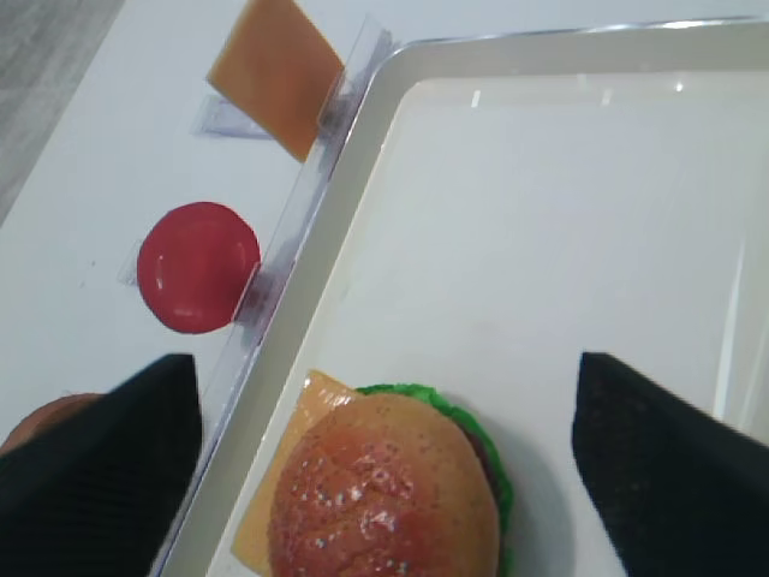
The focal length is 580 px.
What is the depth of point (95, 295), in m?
0.50
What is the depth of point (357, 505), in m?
0.20
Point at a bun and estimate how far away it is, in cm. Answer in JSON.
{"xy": [382, 493], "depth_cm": 19.6}
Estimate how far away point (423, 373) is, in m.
0.31
